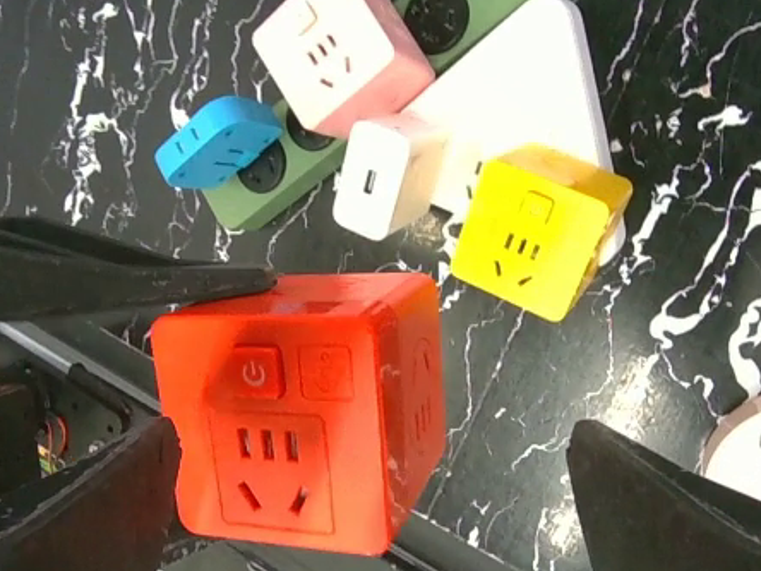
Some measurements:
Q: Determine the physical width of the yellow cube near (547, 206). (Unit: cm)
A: About 5.9 cm across.
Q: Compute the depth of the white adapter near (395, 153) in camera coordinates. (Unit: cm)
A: Roughly 31.8 cm from the viewpoint.
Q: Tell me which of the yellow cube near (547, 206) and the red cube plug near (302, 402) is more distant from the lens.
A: The yellow cube, I'd say.
